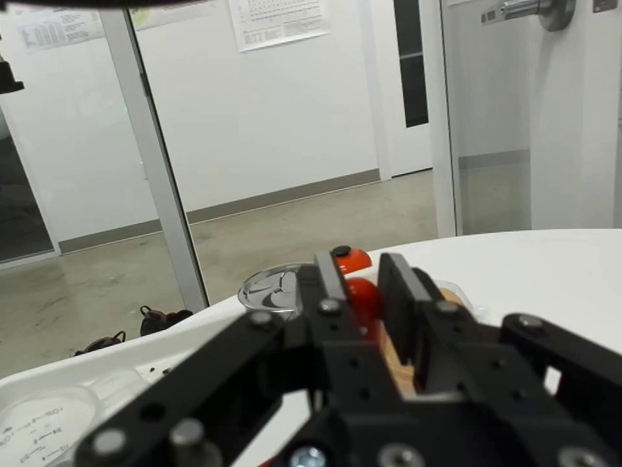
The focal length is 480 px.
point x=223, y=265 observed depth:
223.6 centimetres
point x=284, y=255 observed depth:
223.8 centimetres
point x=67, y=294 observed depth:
216.0 centimetres
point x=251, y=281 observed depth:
44.6 centimetres
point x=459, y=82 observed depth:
116.1 centimetres
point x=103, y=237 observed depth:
254.3 centimetres
